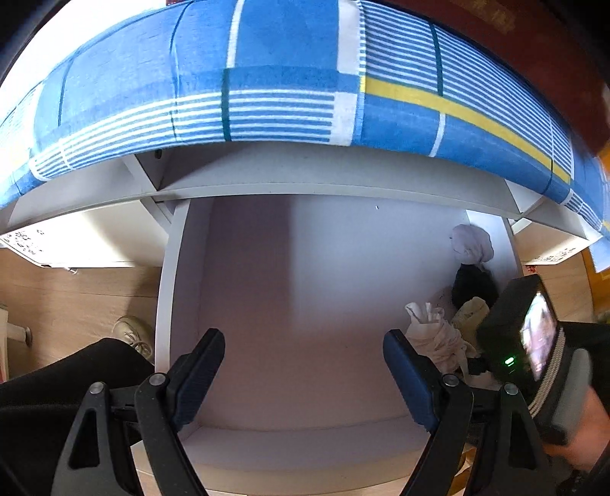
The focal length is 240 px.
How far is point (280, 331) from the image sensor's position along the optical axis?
253 mm

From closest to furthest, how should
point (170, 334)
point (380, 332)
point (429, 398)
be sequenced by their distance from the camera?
point (429, 398) < point (170, 334) < point (380, 332)

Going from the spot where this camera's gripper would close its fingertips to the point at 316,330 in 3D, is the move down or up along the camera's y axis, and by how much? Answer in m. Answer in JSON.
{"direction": "down", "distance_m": 0.043}

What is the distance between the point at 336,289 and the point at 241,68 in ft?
0.807

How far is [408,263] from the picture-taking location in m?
0.290

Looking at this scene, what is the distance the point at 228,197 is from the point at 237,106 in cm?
26.2

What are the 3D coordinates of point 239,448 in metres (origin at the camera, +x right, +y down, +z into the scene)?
(-0.063, 0.183, 0.169)

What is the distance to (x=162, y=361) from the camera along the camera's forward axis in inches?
6.50

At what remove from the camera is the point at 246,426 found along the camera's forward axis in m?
0.211

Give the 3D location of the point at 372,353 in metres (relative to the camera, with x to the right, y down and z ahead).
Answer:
(0.080, 0.107, 0.249)

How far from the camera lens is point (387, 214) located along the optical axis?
316mm

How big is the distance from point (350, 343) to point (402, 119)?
9.29 inches

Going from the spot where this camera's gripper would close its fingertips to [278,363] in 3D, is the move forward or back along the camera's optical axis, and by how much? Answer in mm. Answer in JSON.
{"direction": "forward", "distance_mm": 110}

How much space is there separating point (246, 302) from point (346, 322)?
11.7 cm

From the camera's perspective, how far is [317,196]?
318 mm

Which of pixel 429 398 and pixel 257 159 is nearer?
pixel 429 398

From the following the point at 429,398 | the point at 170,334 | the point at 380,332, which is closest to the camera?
the point at 429,398

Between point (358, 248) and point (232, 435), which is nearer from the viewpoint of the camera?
point (232, 435)

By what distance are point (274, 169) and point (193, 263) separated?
0.133 meters

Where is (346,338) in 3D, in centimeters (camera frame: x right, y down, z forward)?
(4.9, 8.8, 25.5)

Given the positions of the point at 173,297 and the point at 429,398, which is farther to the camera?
the point at 173,297

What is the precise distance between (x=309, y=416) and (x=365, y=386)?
7.3 cm

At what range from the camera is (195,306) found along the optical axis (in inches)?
9.39

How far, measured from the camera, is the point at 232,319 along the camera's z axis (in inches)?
9.98

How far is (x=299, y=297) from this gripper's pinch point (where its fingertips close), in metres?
0.138

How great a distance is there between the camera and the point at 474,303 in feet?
0.751

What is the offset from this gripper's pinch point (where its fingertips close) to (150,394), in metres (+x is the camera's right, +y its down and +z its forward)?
(-0.050, 0.009, -0.075)
